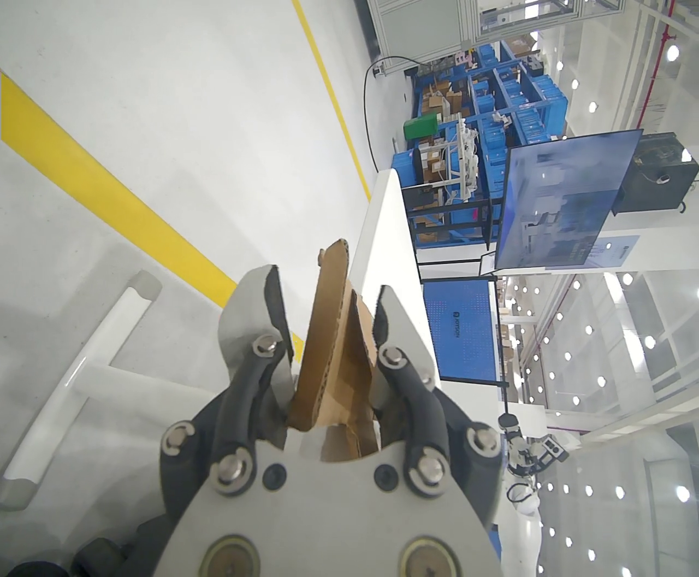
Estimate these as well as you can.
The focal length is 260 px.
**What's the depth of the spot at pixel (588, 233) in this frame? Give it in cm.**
210.6 cm

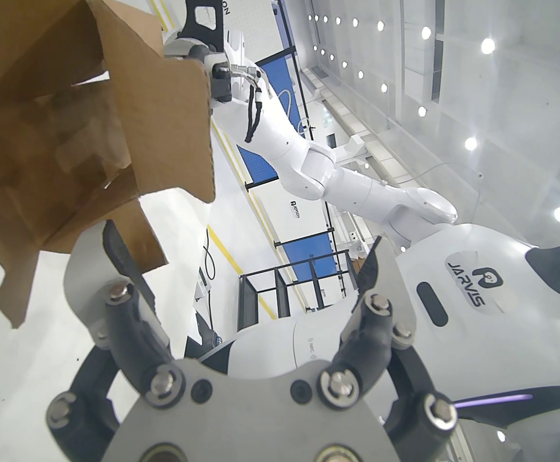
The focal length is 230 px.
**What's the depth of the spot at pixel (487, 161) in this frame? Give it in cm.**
364.0 cm

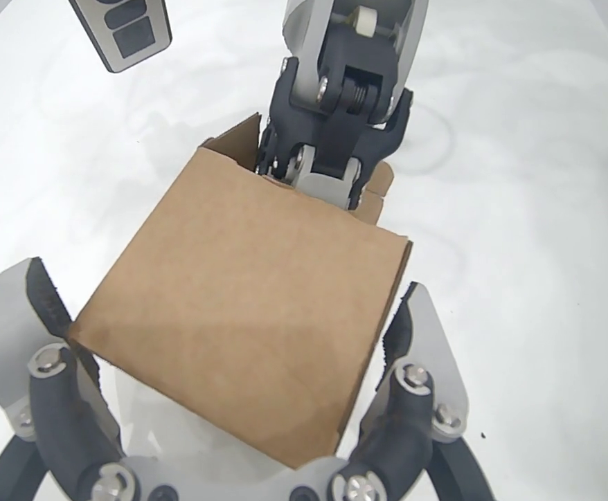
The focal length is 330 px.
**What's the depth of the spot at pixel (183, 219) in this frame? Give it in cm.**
10.4 cm

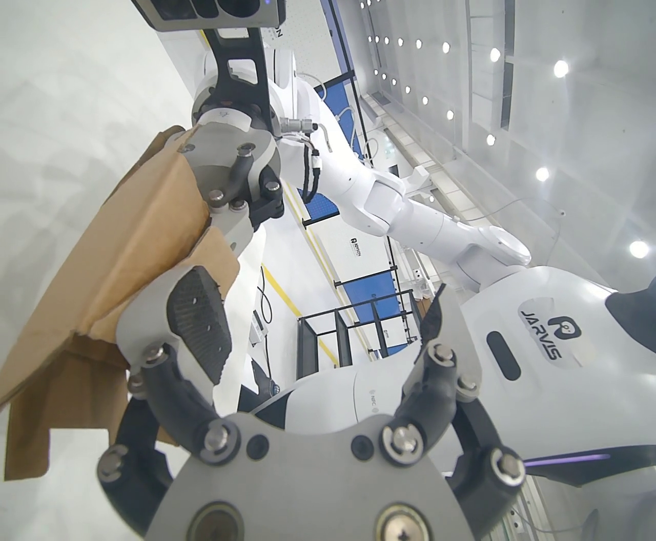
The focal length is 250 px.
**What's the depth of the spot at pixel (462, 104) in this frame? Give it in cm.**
441.1 cm

